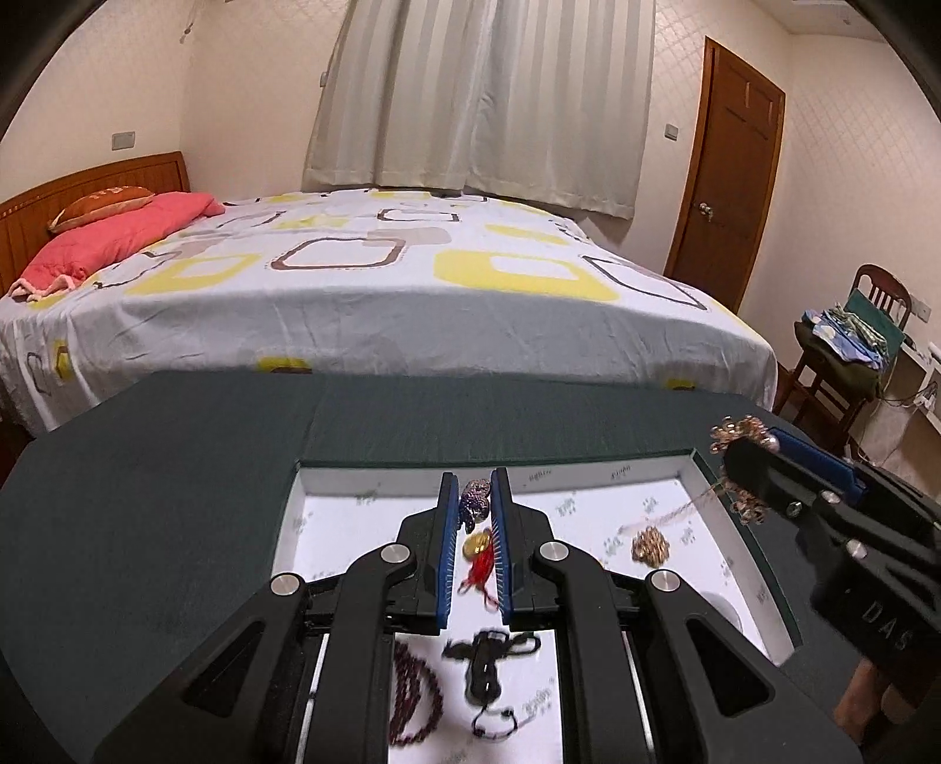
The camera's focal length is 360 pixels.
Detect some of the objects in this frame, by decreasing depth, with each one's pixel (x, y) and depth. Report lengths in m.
1. bed: [363, 281]; 0.427 m
2. white tray: [333, 517]; 0.227 m

